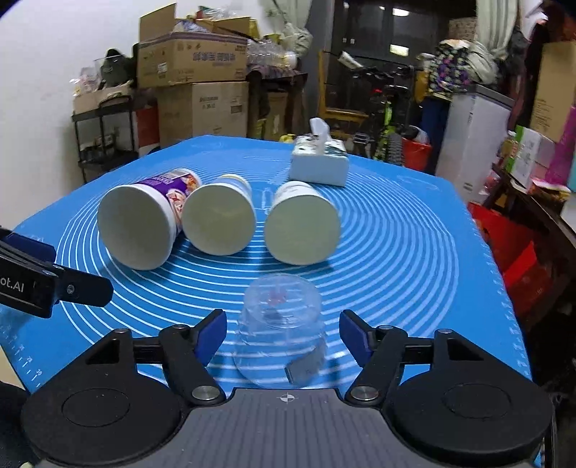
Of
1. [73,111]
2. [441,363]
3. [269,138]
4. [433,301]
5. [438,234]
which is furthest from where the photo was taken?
[269,138]

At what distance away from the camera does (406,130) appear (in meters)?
1.837

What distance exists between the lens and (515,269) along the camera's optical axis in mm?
577

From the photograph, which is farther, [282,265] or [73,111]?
[73,111]

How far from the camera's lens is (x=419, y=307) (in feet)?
0.686

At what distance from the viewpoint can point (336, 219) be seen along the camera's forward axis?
0.742 feet

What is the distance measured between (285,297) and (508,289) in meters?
0.773

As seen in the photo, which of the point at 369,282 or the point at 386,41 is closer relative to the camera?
the point at 369,282

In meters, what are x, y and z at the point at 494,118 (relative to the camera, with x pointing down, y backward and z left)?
(-0.669, -0.904, -1.029)

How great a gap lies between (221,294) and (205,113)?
1.058 meters

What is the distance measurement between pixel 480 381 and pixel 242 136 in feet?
4.663

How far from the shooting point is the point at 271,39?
1523mm

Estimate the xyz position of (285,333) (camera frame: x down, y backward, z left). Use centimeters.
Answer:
(4.1, -13.5, 0.0)

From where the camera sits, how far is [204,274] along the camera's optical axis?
22.8 cm

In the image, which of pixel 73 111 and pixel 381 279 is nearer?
pixel 381 279

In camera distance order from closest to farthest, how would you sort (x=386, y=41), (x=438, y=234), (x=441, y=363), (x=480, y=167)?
(x=441, y=363) → (x=438, y=234) → (x=480, y=167) → (x=386, y=41)

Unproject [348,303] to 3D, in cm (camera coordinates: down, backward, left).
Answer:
(4.0, -21.2, -5.1)

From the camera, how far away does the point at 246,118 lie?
50.10 inches

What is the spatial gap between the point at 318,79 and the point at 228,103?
1.205 metres

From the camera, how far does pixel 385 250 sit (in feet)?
0.911

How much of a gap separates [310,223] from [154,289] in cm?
14.4

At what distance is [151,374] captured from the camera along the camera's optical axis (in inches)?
5.62

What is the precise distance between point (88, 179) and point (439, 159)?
223.6 centimetres
